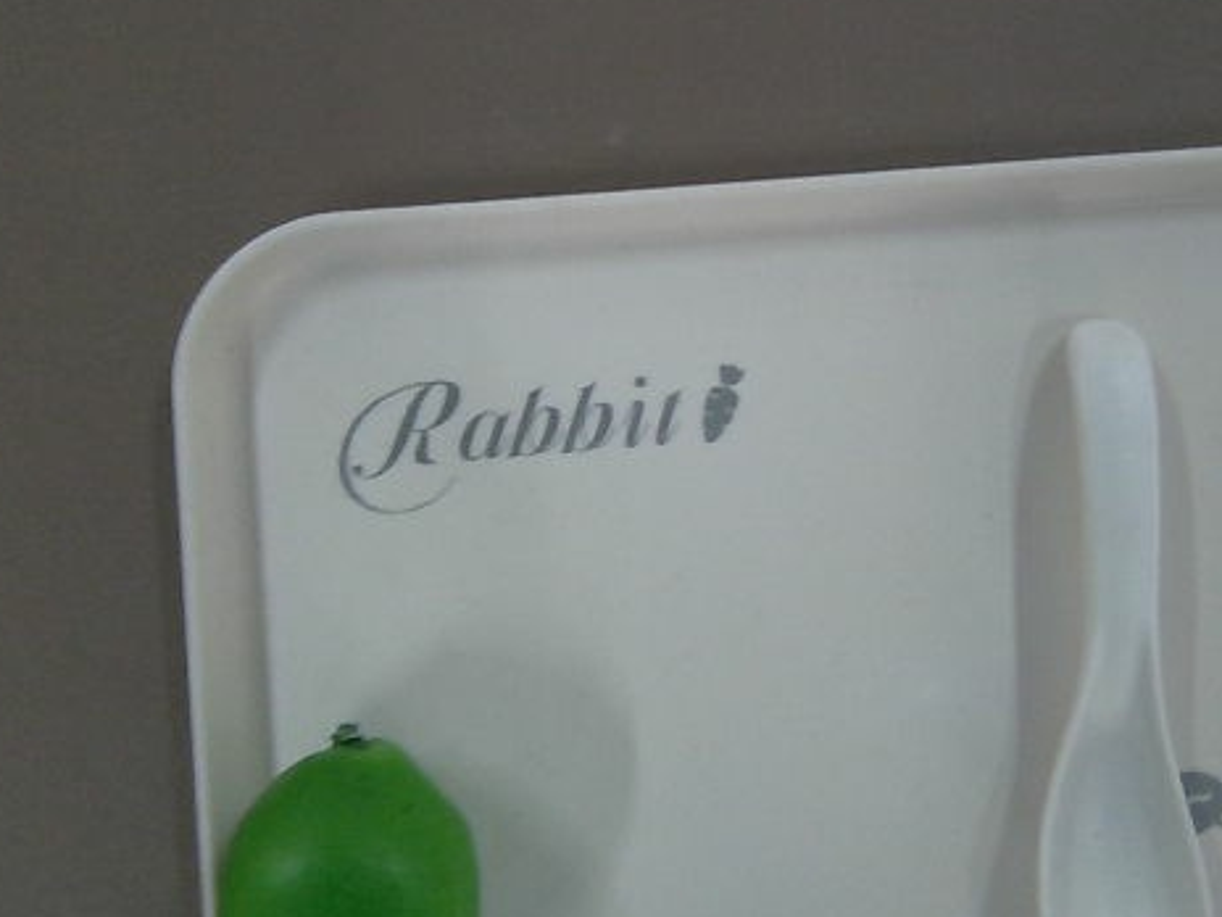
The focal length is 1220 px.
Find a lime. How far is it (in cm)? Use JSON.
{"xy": [351, 899], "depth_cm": 22.1}
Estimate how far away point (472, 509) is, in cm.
26.4
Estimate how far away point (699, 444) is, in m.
0.27
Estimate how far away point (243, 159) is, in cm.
26.4
